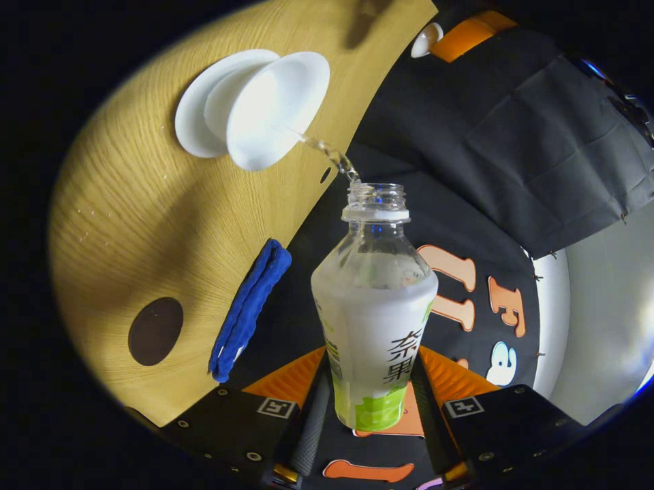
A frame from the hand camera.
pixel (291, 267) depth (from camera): 19.2 inches
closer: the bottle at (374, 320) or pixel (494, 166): the bottle at (374, 320)
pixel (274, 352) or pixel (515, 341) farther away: pixel (515, 341)
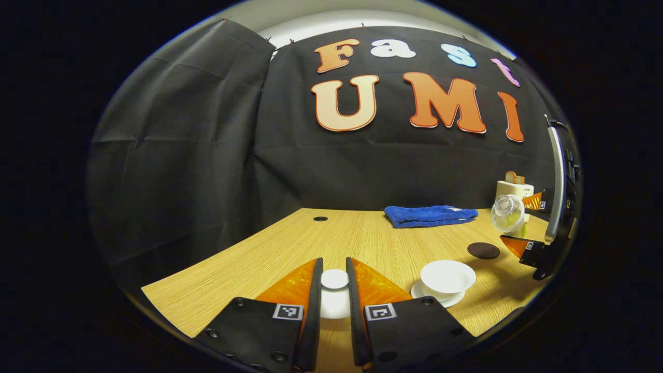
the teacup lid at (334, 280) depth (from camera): 4.2 inches
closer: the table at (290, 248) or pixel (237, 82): the table at (290, 248)
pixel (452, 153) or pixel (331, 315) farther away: pixel (452, 153)
